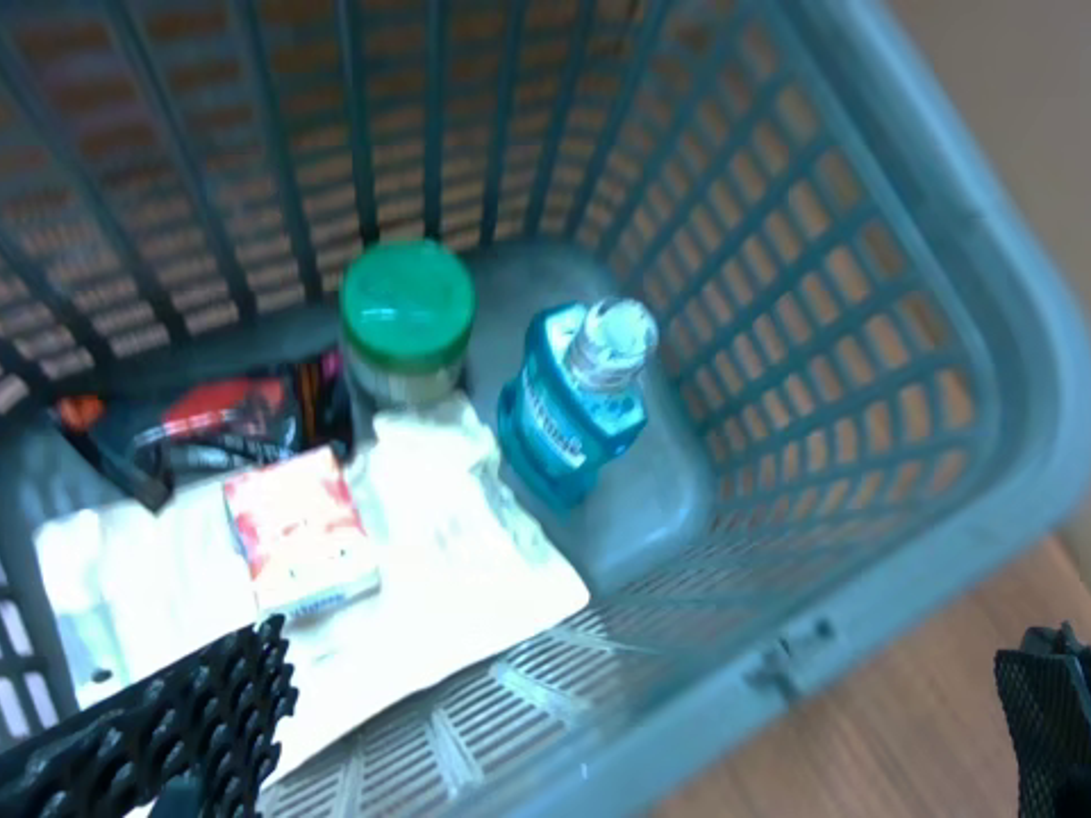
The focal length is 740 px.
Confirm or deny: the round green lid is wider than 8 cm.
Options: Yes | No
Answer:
No
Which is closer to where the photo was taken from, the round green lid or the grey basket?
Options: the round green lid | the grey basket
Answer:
the grey basket
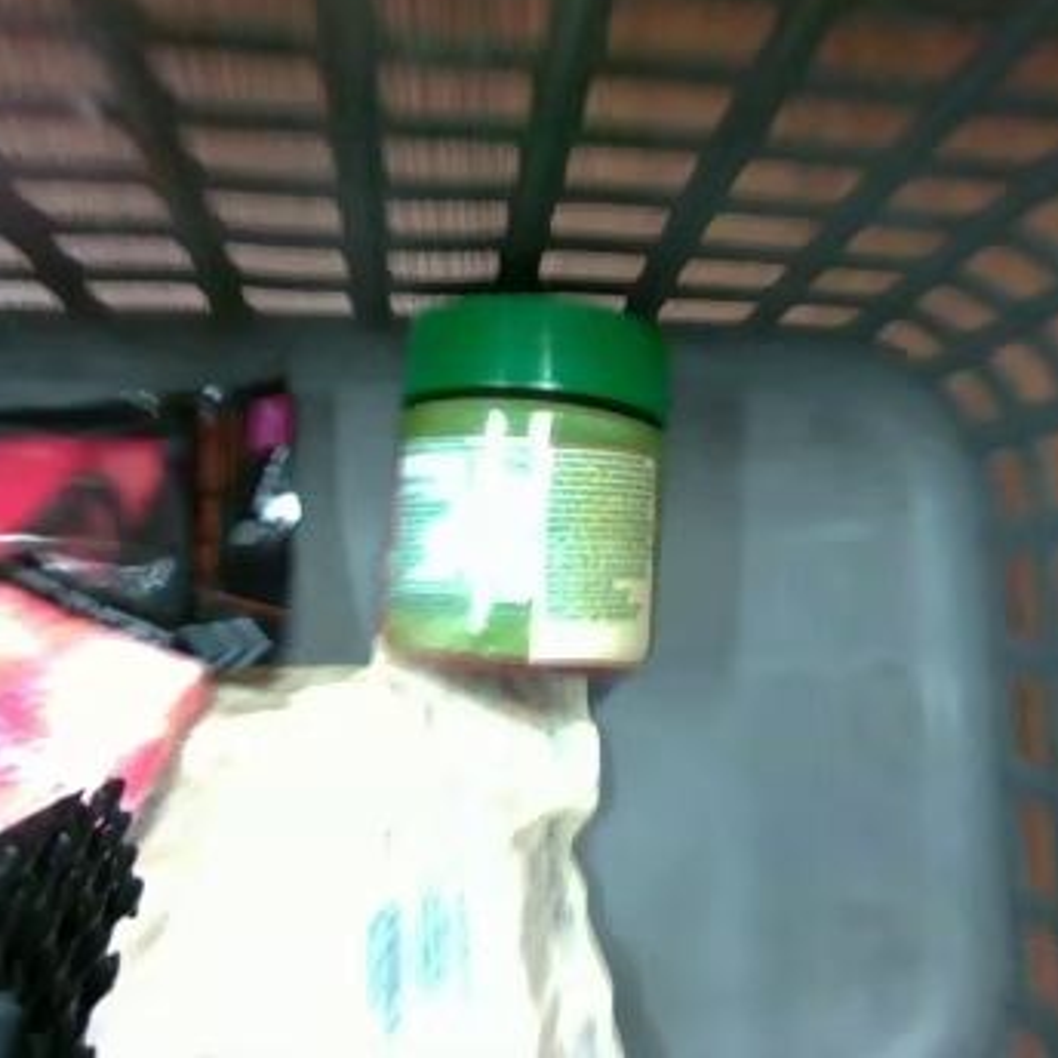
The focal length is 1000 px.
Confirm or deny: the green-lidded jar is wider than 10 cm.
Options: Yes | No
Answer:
No
